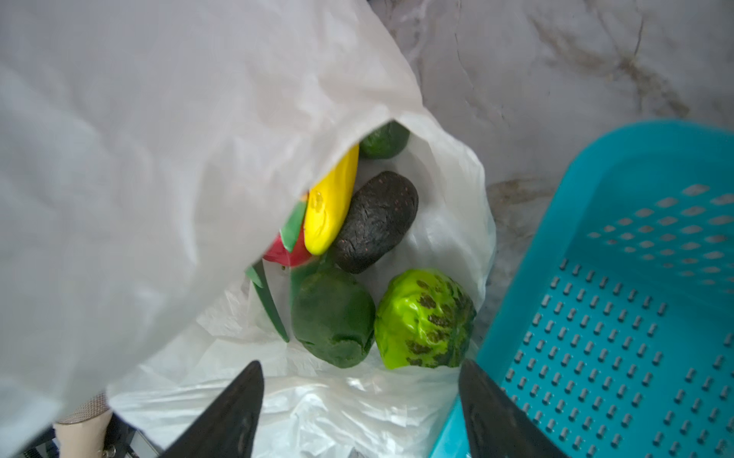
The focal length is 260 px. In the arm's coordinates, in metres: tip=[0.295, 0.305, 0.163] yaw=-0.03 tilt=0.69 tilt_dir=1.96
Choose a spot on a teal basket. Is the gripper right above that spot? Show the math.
Teal basket: at (608, 352)
Spot straight below the gripper: (395, 329)
Offset right in the image ~ 0.141 m
Offset up in the image ~ -0.021 m
Image right, in the arm's axes = (cos(yaw), sin(yaw)) = (cos(-0.03), sin(-0.03)) = (1.000, -0.030)
Image up, in the arm's axes = (-sin(yaw), cos(yaw)) = (0.030, 1.000)
Move = offset right * image right + offset up * image up = 0.141 * (1.000, -0.030) + (-0.021) * (0.030, 1.000) = (0.140, -0.025) m
Goal = tip + move = (0.295, 0.305) + (0.140, -0.025) = (0.435, 0.280) m
Distance to move = sqrt(0.140**2 + (-0.025)**2) = 0.142 m
Lined up (within 0.02 m)? 0.142 >= 0.02, so no
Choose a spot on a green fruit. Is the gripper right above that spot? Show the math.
Green fruit: at (424, 323)
Spot straight below the gripper: (395, 329)
Offset right in the image ~ 0.018 m
Offset up in the image ~ 0.005 m
Image right, in the arm's axes = (cos(yaw), sin(yaw)) = (cos(-0.03), sin(-0.03)) = (1.000, -0.030)
Image up, in the arm's axes = (-sin(yaw), cos(yaw)) = (0.030, 1.000)
Move = offset right * image right + offset up * image up = 0.018 * (1.000, -0.030) + 0.005 * (0.030, 1.000) = (0.018, 0.004) m
Goal = tip + move = (0.295, 0.305) + (0.018, 0.004) = (0.313, 0.309) m
Distance to move = sqrt(0.018**2 + 0.004**2) = 0.018 m
Lined up (within 0.02 m)? 0.018 < 0.02, so yes
